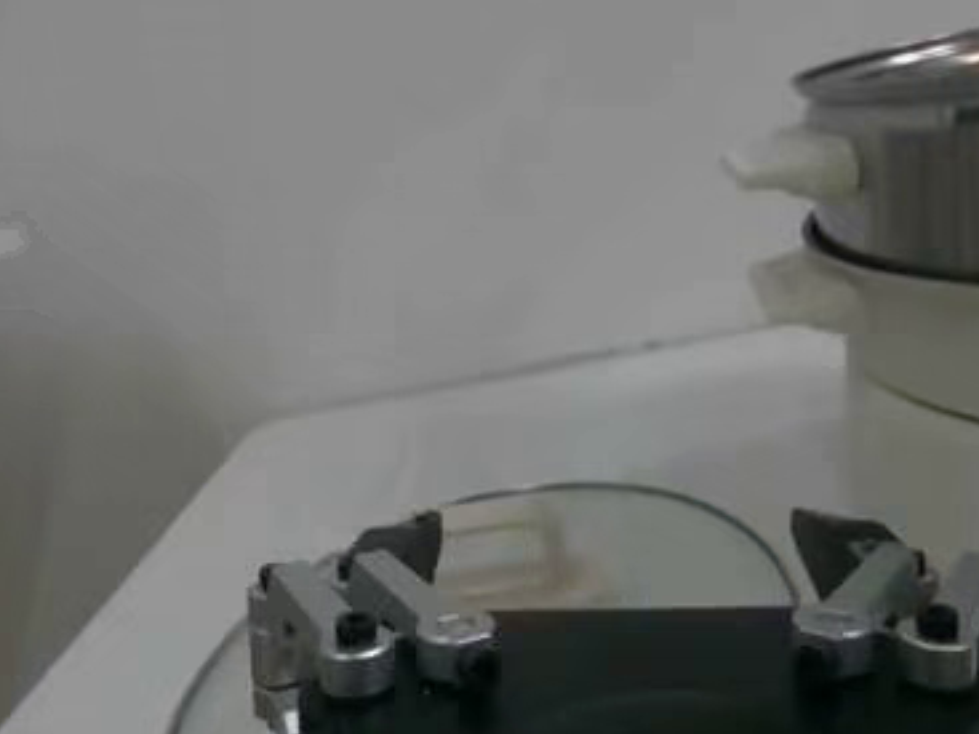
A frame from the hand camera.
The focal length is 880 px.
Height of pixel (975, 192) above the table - 17.9 cm.
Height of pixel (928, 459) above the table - 6.7 cm.
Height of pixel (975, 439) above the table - 8.3 cm.
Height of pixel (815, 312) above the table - 12.4 cm.
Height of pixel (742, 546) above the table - 0.0 cm.
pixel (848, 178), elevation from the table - 18.1 cm.
